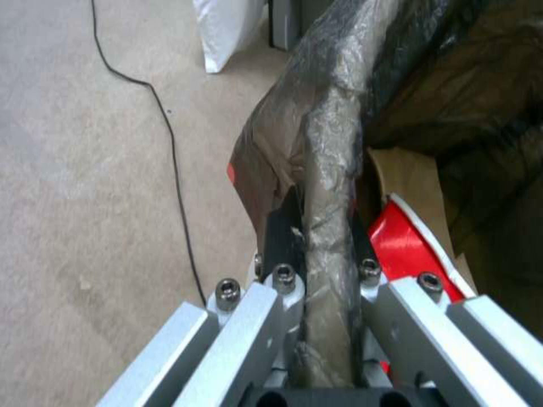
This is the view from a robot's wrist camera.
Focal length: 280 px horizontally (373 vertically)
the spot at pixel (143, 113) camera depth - 74.7 cm
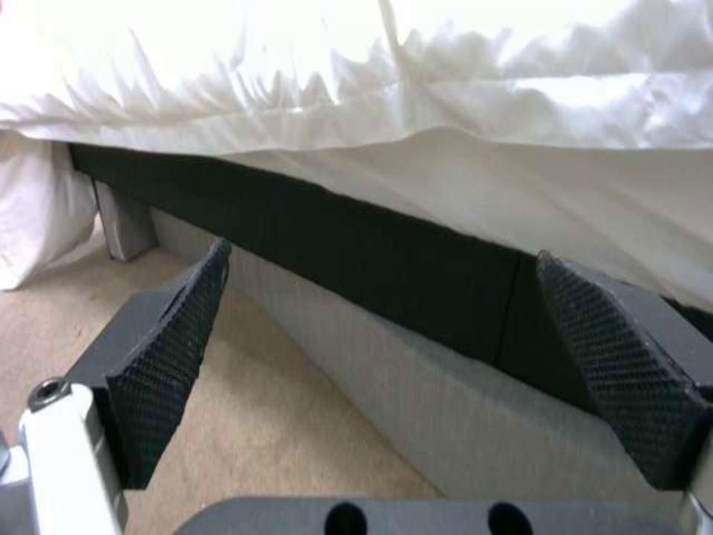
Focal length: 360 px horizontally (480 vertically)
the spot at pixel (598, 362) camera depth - 9.5 cm
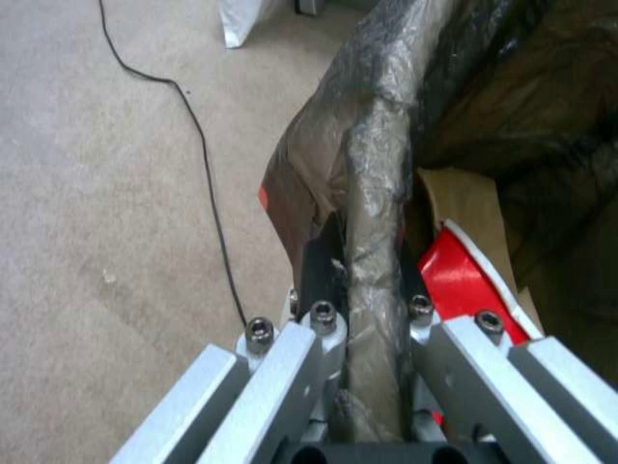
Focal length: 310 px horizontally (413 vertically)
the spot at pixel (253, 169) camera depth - 65.6 cm
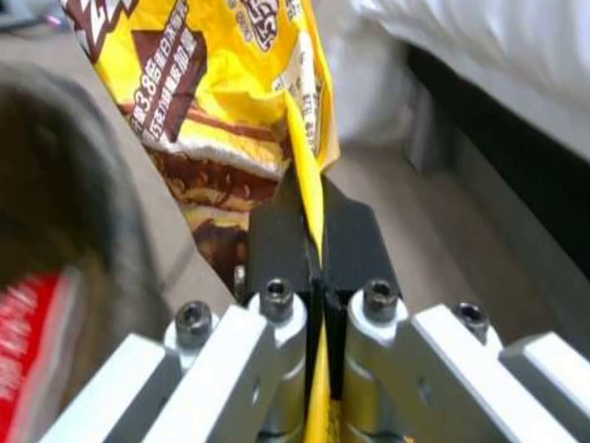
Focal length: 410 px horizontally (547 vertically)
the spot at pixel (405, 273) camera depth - 78.5 cm
